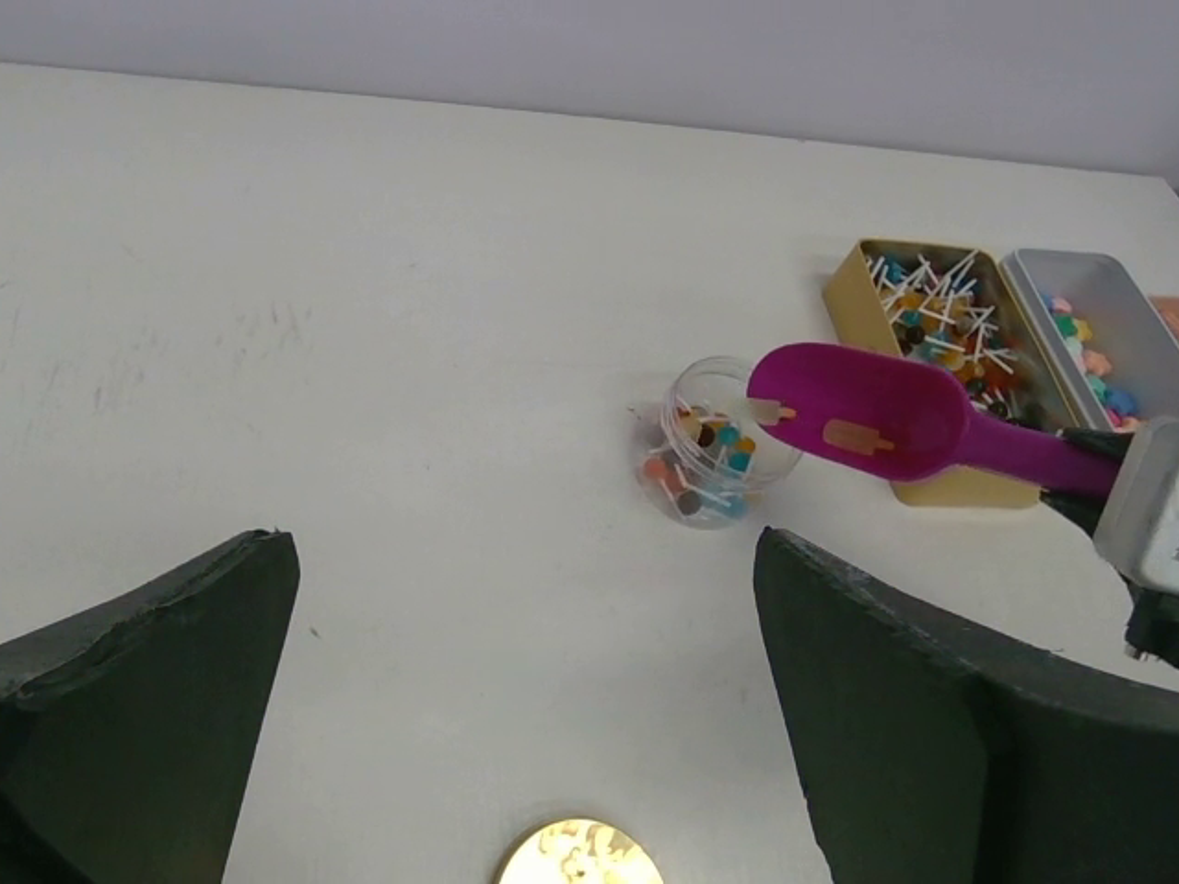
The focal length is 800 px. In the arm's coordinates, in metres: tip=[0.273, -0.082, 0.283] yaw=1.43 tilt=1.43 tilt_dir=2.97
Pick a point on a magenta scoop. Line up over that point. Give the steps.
Magenta scoop: pixel (866, 409)
Going straight down, the gripper lands at: (409, 785)
Gap right in the image ≈ 0.207 m
Gap up in the image ≈ 0.166 m
Image right, in the arm's axes = (cos(yaw), sin(yaw)) = (cos(1.43), sin(1.43)) = (0.140, 0.990)
Image up, in the arm's axes = (-sin(yaw), cos(yaw)) = (-0.990, 0.140)
Move = gap right × image right + gap up × image up = 0.207 × (0.140, 0.990) + 0.166 × (-0.990, 0.140) = (-0.135, 0.228) m
Goal = tip + move = (0.273, -0.082) + (-0.135, 0.228) = (0.138, 0.146) m
Length of the move = √((-0.135)² + 0.228²) = 0.265 m
Lined up to begin with (within 0.02 m)? 0.265 ≥ 0.02, so no
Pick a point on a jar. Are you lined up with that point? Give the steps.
Jar: pixel (715, 496)
Going straight down, the gripper lands at: (409, 785)
Gap right in the image ≈ 0.159 m
Gap up in the image ≈ 0.155 m
Image right, in the arm's axes = (cos(yaw), sin(yaw)) = (cos(1.43), sin(1.43)) = (0.140, 0.990)
Image up, in the arm's axes = (-sin(yaw), cos(yaw)) = (-0.990, 0.140)
Move = gap right × image right + gap up × image up = 0.159 × (0.140, 0.990) + 0.155 × (-0.990, 0.140) = (-0.131, 0.179) m
Goal = tip + move = (0.273, -0.082) + (-0.131, 0.179) = (0.142, 0.097) m
Length of the move = √((-0.131)² + 0.179²) = 0.222 m
Lined up (within 0.02 m)? 0.222 ≥ 0.02, so no
